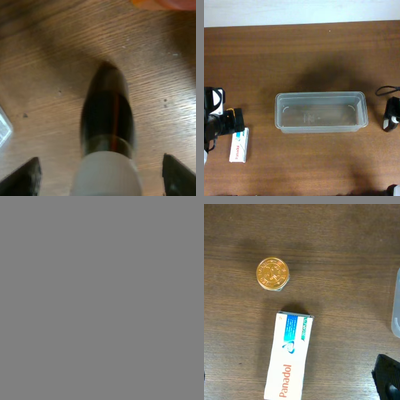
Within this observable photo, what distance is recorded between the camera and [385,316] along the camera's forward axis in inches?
10.93

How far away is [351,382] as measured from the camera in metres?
0.274

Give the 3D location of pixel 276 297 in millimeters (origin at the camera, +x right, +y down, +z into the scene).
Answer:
(-38, -6, 262)

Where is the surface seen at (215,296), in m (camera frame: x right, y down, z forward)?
(-0.129, -0.008, 0.254)

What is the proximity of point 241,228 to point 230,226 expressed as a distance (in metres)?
0.016

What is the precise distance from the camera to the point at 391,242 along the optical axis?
27.8cm

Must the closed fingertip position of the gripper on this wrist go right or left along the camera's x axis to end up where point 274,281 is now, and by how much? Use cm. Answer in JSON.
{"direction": "left", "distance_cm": 2.6}

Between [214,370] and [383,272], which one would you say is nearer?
[214,370]

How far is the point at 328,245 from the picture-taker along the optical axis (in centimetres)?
26.9

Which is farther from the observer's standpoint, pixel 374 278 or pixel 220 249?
pixel 374 278

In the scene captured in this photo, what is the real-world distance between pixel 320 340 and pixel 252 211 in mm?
218

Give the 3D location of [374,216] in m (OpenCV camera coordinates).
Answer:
(0.110, -0.130, 0.276)

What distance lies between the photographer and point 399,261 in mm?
279

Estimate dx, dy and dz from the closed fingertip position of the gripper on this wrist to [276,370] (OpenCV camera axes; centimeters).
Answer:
(-2.6, 5.6, 13.3)

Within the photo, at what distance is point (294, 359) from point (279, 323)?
0.168 feet

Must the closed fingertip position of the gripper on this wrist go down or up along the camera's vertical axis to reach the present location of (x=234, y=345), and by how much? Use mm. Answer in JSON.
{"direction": "down", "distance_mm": 31}

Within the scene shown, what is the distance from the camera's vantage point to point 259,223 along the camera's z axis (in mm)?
259

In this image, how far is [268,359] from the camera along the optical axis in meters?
0.262

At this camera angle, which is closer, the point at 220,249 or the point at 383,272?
the point at 220,249

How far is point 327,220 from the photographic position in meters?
0.269

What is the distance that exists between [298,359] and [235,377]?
10.5 cm

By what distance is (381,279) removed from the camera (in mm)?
277

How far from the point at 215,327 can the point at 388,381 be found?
0.783 ft

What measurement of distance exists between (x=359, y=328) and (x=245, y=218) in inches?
9.34

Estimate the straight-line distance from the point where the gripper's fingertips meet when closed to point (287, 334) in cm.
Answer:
13.5
